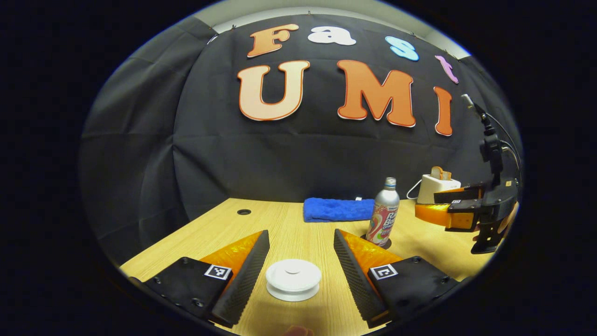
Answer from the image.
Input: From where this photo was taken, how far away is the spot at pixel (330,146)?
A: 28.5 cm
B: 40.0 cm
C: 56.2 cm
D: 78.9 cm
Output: C: 56.2 cm
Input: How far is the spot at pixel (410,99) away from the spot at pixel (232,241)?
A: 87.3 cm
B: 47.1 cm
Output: A: 87.3 cm
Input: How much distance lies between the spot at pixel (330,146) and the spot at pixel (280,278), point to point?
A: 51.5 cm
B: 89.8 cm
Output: A: 51.5 cm
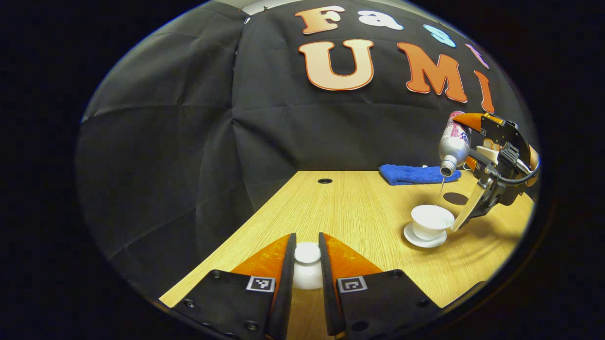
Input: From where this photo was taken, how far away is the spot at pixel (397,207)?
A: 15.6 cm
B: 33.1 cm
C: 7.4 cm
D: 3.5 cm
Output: B: 33.1 cm
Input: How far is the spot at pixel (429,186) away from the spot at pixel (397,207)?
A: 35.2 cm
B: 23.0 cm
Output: B: 23.0 cm
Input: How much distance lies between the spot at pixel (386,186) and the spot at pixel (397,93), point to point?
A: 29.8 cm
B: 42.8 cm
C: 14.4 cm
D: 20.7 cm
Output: B: 42.8 cm
